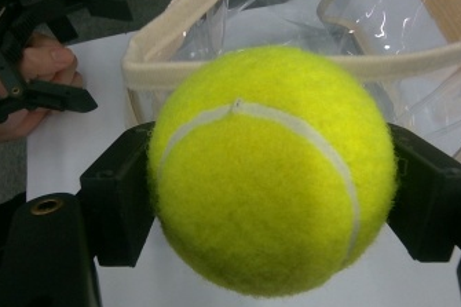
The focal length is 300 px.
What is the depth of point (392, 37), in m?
0.36
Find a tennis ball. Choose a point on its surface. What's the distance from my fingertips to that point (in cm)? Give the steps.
Where the fingertips would meet: pixel (265, 164), depth ≈ 11.2 cm
Tennis ball: pixel (273, 167), depth ≈ 6.4 cm
Ahead = object depth - fingertip depth = 6.4 - 11.2 = -4.8 cm
Right of the fingertips ≈ -0.2 cm
Down from the fingertips ≈ -0.2 cm
Total distance = √(ahead² + right² + down²) = √((-4.8)² + (-0.2)² + (-0.2)²) = 4.8 cm
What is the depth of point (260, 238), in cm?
6.5
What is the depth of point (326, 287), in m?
0.27
